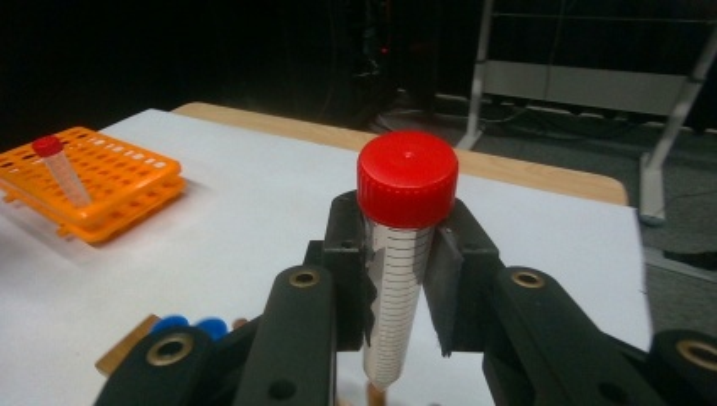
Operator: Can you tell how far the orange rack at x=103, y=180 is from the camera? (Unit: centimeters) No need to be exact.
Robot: approximately 41 cm
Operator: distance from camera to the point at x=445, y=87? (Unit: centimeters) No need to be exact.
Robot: approximately 220 cm
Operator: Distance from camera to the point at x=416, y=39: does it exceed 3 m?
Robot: no
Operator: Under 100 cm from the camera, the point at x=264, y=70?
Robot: no
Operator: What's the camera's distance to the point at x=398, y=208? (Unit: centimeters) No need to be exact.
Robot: approximately 8 cm
